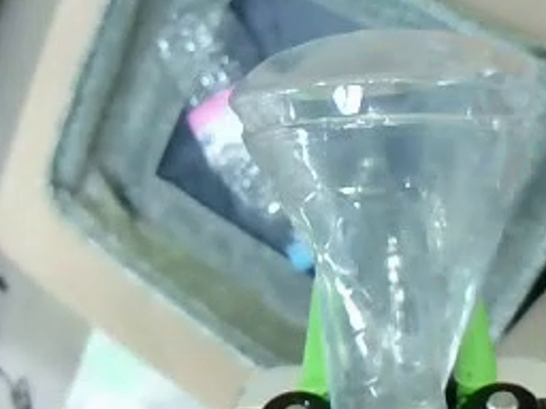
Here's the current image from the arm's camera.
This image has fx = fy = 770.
What's nearer the camera in this picture, the spot at (408,162) or the spot at (54,344)? -> The spot at (408,162).
The spot at (131,214) from the spot at (412,403), distance in metres? -> 0.442 m.
Depth check: which is nearer the camera, the spot at (344,277) or the spot at (344,26)? -> The spot at (344,277).
Next, the distance between the spot at (344,277) and the spot at (408,162). [metres] -> 0.021 m.
